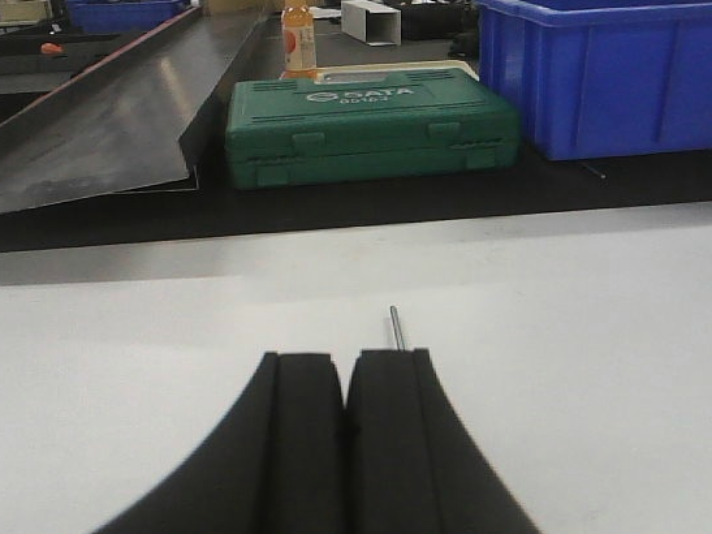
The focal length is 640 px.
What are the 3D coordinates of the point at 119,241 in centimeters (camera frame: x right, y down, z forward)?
(-26.2, -2.8, 71.0)

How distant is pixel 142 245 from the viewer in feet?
2.314

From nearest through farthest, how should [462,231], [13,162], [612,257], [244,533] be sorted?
1. [244,533]
2. [612,257]
3. [462,231]
4. [13,162]

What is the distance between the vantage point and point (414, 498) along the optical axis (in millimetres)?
79

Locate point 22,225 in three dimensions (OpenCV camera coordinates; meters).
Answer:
(-0.370, -0.046, 0.713)

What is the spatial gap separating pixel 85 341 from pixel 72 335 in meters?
0.018

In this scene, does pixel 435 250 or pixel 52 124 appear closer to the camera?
pixel 435 250

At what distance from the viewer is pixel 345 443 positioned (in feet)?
0.303

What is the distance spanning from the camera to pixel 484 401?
45.4cm

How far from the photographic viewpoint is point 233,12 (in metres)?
2.386

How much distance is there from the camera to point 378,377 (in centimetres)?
10.6

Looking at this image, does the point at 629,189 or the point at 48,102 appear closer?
the point at 629,189

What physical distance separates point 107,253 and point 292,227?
0.200 meters

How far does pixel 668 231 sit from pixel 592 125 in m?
0.151

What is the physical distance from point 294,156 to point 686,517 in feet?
1.651

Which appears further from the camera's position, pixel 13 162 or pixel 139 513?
pixel 13 162

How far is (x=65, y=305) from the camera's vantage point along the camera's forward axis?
1.948ft

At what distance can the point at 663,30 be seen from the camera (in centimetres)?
70.0

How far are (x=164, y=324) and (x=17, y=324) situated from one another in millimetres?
131

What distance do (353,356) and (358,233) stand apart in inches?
8.96

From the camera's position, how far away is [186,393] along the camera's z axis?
1.549 ft

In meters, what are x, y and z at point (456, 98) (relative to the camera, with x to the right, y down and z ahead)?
(0.123, -0.207, 0.782)

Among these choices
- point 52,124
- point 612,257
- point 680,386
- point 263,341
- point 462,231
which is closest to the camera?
point 680,386
